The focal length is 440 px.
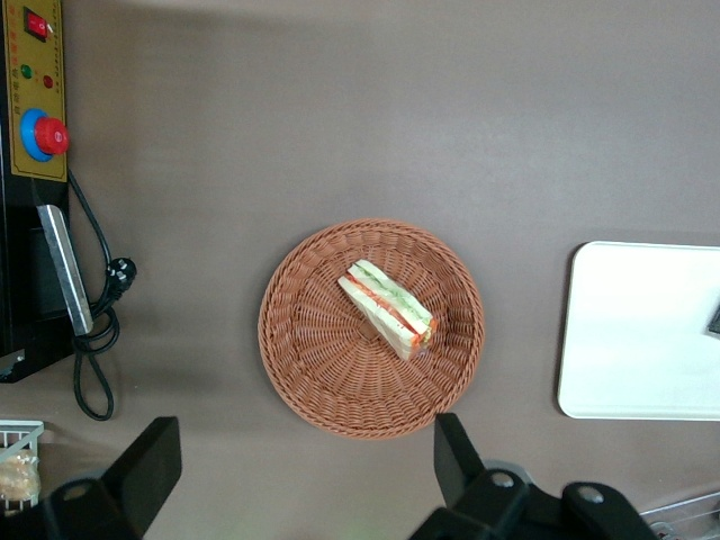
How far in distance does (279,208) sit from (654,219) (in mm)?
535

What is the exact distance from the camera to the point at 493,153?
0.601 meters

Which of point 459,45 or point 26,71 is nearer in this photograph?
point 26,71

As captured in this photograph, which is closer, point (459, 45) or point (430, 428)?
point (459, 45)

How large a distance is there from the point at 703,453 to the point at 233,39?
918mm

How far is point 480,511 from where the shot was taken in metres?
0.094

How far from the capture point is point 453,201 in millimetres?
606

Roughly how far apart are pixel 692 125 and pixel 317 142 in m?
0.528

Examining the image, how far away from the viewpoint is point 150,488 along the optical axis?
0.402ft

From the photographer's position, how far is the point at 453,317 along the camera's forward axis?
0.604 meters

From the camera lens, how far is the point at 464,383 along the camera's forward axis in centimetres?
58.2

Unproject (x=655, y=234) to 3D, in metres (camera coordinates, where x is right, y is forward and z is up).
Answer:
(0.424, 0.629, 0.060)

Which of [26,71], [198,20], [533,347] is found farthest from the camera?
[533,347]

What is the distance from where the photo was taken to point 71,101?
56.1 cm

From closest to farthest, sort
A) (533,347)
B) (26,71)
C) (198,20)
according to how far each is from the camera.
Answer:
(26,71), (198,20), (533,347)

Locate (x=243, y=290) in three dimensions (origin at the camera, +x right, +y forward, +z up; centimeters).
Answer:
(-16.5, 60.4, -2.1)

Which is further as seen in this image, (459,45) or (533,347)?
(533,347)

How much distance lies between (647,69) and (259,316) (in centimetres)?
62.6

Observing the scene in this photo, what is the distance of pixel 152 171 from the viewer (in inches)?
22.75

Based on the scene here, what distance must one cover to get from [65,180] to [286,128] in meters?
0.290

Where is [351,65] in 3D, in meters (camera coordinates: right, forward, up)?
(-0.015, 0.576, 0.279)

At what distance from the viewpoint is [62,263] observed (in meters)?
0.486

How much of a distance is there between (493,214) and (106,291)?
1.760ft
